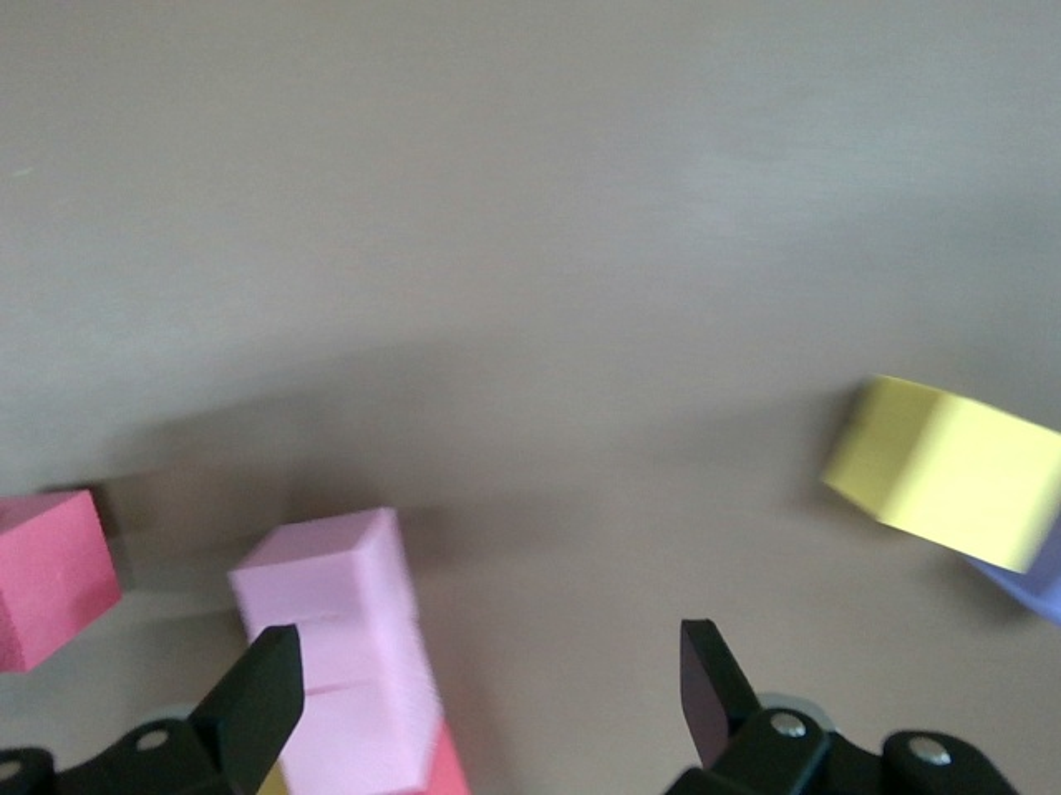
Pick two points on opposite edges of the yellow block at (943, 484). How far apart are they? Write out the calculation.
True size: about 6.1 cm
Opposite edges: (925, 536), (975, 401)
Apparent size = sqrt((975 - 925)^2 + (536 - 401)^2) = 144 px
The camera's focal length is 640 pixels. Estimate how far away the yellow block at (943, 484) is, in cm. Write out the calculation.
Distance = focal length * true size / apparent size = 640 * 6.1 / 144 = 27.1 cm
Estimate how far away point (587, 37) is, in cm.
29.7
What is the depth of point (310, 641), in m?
0.28
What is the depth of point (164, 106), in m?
0.30
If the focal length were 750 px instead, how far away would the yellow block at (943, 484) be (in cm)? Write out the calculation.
Distance = focal length * true size / apparent size = 750 * 6.1 / 144 = 31.8 cm
